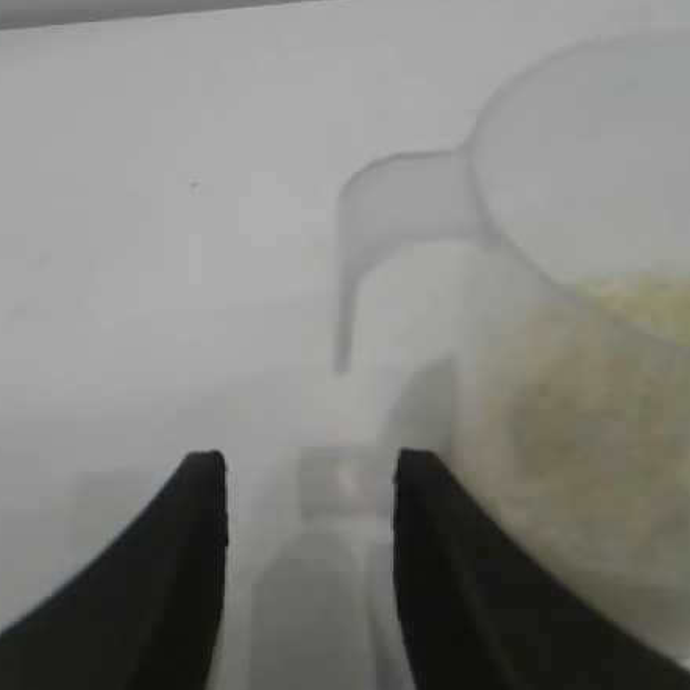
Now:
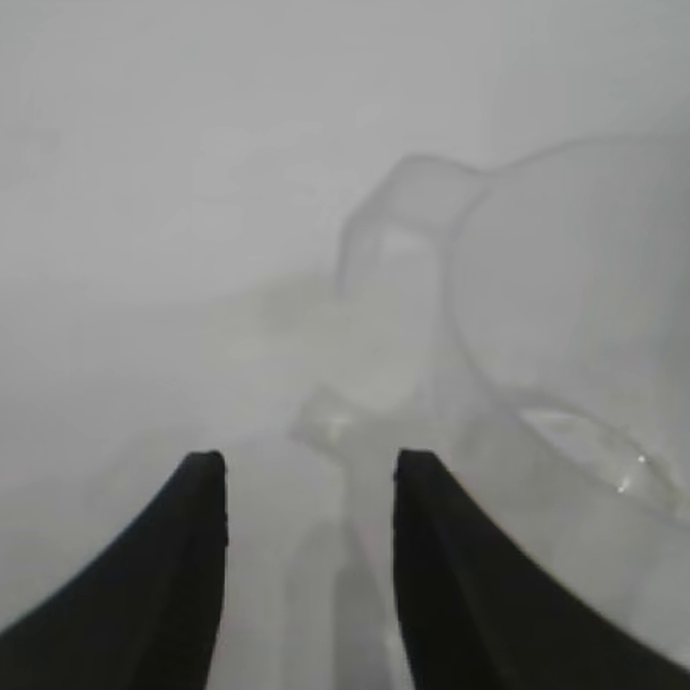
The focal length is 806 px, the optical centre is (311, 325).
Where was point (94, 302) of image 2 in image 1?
[64, 510]
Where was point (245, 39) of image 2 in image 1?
[324, 158]
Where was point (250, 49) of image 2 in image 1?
[328, 170]
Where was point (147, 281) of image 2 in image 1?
[137, 486]
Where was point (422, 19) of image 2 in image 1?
[545, 140]
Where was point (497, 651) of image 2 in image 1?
on the gripper
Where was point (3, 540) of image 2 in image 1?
out of view
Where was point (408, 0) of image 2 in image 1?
[530, 116]
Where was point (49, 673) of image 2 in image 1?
on the gripper
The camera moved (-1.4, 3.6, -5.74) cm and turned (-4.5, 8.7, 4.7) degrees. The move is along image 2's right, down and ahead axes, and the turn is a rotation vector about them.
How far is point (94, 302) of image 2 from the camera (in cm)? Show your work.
In image 1: (64, 510)
Lens distortion: small
Without the rotation = (64, 510) rotated by (4.5, -8.7, -4.7) degrees = (-58, 479)
Parallax in y = 479 − 302 = 177 px
Pixels from centre = 479 − 325 = 154 px
Depth = (focal length × move down − pixels from centre × move ahead) / parallax = (806 × 3.6 − 154 × (-5.74)) / 177 = (2901.6 − (-883.96)) / 177 = 3785.56 / 177 = 21.4 cm
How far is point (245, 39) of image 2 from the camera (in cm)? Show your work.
In image 1: (324, 158)
Lens distortion: small
Without the rotation = (324, 158) rotated by (4.5, -8.7, -4.7) degrees = (183, 93)
Parallax in x = 183 − 245 = -62 px
Pixels from centre = 183 − 311 = -128 px
Depth = (focal length × move right − pixels from centre × move ahead) / parallax = (806 × (-1.4) − (-128) × (-5.74)) / (-62) = (-1128.4 − 734.72) / (-62) = -1863.12 / (-62) = 30.1 cm
